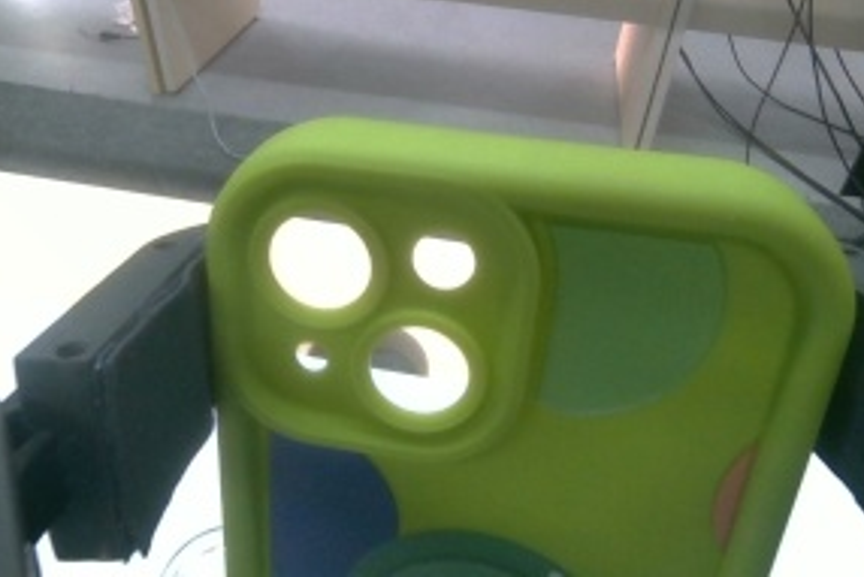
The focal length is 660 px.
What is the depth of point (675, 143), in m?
1.604
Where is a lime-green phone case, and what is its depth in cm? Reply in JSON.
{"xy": [533, 321], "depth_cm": 6.9}
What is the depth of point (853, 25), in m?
1.267
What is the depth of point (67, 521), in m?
0.066
